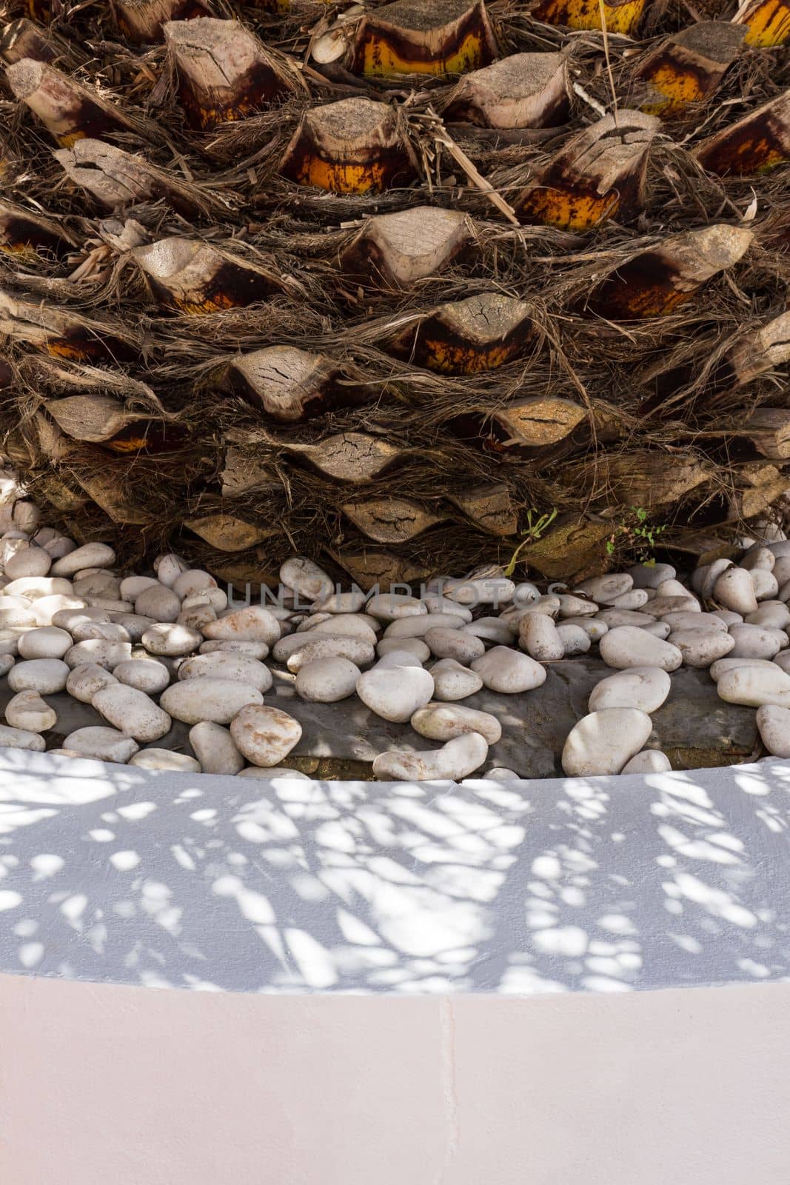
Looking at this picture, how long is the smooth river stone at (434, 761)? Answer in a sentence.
It measures roughly 9.0 cm.
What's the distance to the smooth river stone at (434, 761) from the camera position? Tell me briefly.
Somewhere near 95.3 cm.
